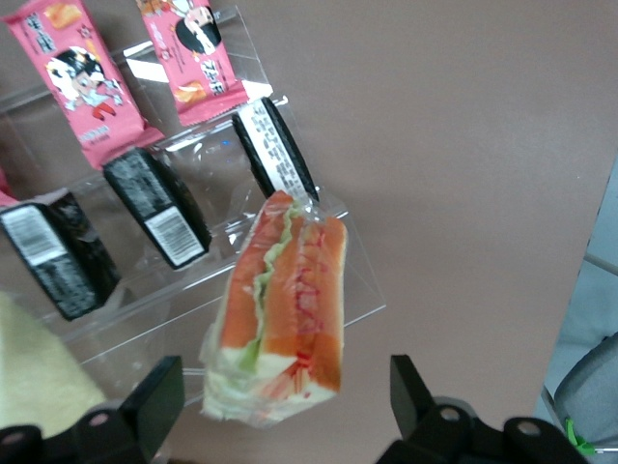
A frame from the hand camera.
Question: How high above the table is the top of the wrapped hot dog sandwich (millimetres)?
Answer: It reaches 260 millimetres.

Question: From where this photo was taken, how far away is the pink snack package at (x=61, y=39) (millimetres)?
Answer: Its depth is about 253 millimetres.

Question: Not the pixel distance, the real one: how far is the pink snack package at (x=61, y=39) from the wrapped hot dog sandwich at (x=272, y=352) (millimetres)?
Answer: About 267 millimetres.

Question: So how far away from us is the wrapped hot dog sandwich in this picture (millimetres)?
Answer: The wrapped hot dog sandwich sits about 127 millimetres away.

